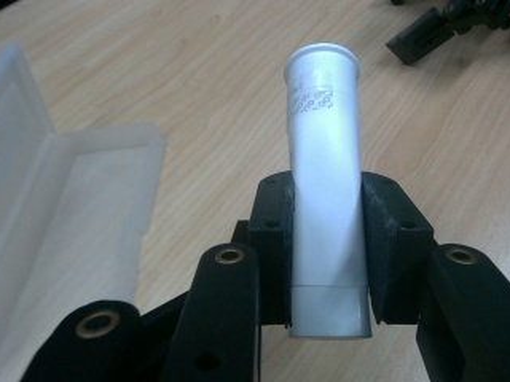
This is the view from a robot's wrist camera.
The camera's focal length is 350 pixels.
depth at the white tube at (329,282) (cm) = 8.9
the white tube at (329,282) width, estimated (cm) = 1.8
